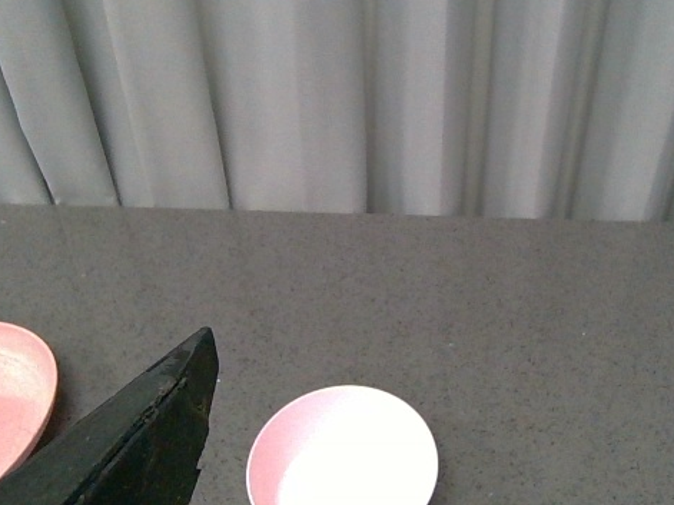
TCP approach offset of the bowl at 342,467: 18.8cm
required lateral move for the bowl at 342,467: Left
